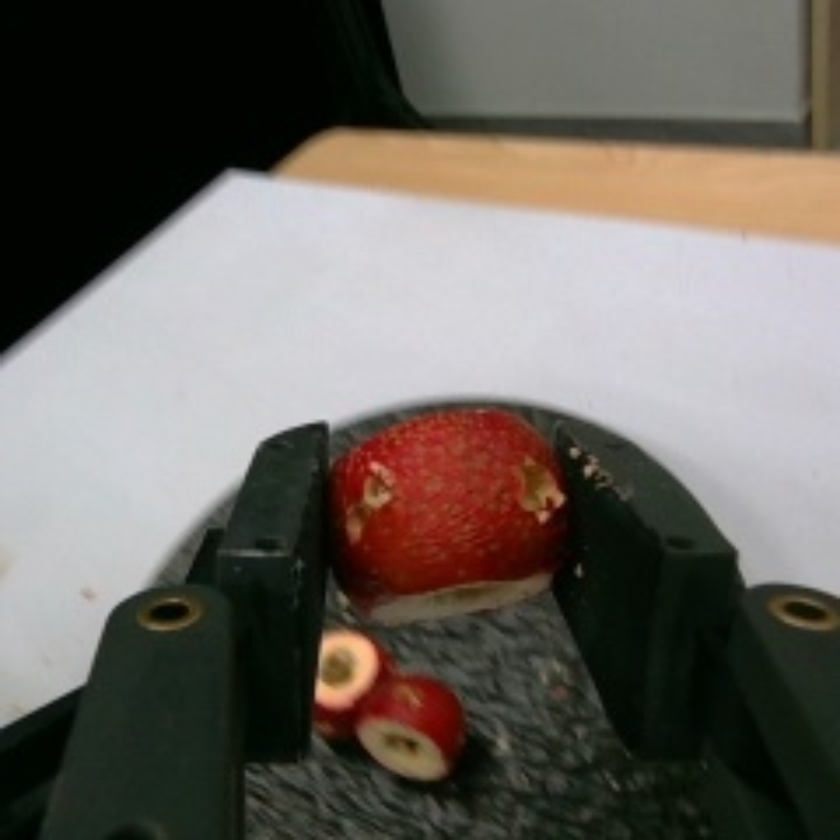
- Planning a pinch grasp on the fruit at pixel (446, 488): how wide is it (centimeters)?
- 2.7 centimetres
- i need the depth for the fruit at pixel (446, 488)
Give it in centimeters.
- 8.6 centimetres
